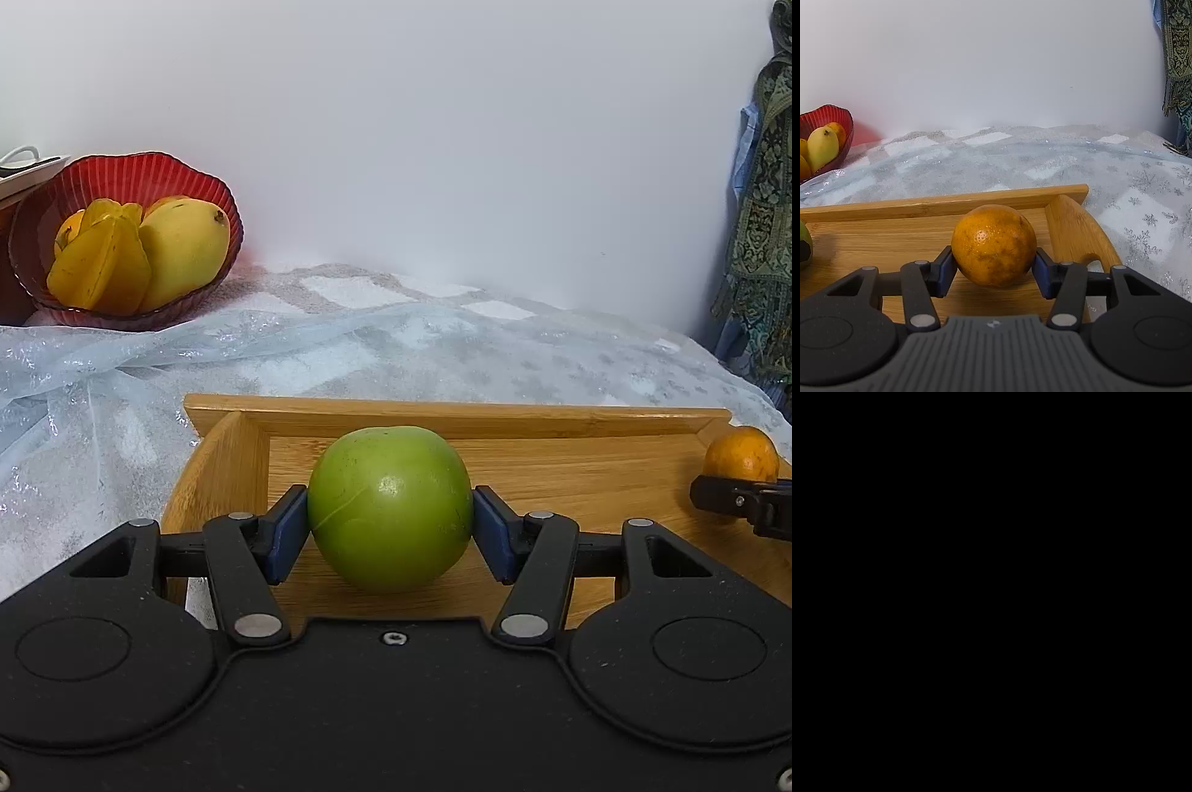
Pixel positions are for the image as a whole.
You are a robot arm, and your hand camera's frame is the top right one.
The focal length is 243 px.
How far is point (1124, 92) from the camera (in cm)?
46.1
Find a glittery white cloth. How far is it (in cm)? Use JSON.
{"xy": [1144, 193], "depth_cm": 24.6}
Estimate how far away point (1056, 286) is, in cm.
9.6
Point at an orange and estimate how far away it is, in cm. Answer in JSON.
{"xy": [994, 245], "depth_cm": 11.8}
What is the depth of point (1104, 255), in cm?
14.1
